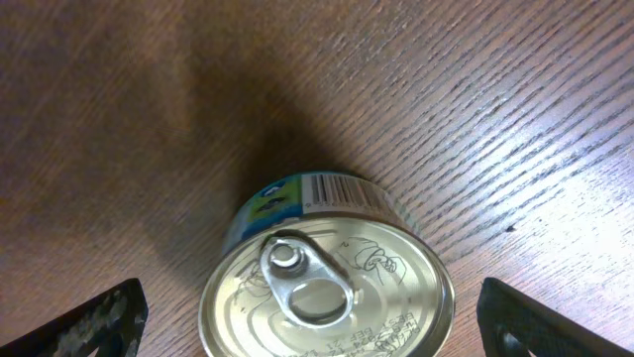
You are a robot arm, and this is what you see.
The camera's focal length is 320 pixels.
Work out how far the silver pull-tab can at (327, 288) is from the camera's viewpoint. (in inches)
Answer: 3.6 inches.
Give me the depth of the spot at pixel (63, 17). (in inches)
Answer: 3.6 inches.
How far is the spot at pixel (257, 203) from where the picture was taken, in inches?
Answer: 3.9 inches.
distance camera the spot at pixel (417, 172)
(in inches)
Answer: 4.5 inches.
